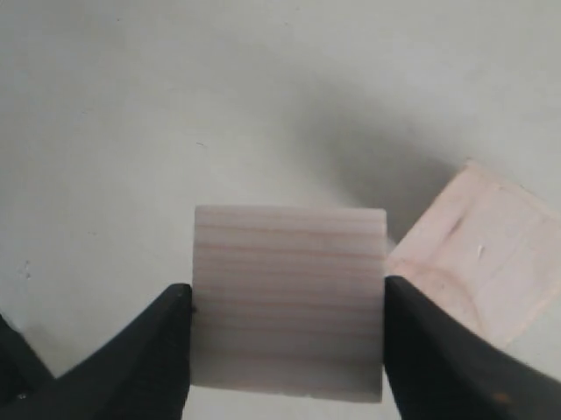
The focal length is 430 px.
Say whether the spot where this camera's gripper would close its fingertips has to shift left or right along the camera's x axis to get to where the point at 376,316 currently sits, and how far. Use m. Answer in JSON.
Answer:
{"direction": "right", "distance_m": 0.023}

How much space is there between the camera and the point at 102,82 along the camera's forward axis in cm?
49.8

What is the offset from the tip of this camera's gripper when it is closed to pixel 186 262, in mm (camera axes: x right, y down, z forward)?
(-94, 36, 309)

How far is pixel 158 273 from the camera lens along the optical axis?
0.443 m

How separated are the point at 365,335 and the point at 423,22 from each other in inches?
12.28

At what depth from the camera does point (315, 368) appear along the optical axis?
11.0 cm

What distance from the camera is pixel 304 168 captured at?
0.384 m

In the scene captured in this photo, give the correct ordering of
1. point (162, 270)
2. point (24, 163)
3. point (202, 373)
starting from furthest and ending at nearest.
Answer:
point (24, 163)
point (162, 270)
point (202, 373)

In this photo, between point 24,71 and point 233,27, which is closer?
point 233,27

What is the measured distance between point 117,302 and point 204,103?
0.230m

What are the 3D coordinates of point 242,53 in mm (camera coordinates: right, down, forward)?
(-36, -136, 422)

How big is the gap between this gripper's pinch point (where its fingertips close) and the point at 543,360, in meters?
0.265

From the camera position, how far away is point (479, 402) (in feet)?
0.215

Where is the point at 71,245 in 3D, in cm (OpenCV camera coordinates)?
(-23.7, 6.0, 49.7)

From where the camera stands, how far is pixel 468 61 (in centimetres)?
33.4

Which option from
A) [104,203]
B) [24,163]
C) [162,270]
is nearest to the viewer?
[162,270]

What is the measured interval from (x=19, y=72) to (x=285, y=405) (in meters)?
0.514

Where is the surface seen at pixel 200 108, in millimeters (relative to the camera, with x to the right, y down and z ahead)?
(-80, -85, 438)

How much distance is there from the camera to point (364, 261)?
114 millimetres

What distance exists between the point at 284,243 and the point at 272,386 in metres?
0.036

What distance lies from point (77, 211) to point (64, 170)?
0.055 m

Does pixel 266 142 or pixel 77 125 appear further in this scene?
pixel 77 125

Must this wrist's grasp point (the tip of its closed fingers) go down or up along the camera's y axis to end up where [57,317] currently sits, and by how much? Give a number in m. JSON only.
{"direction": "down", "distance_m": 0.108}

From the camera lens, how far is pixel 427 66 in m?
0.347

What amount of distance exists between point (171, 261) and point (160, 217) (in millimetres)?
47

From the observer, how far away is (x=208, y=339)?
113mm

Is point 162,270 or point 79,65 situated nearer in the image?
point 162,270
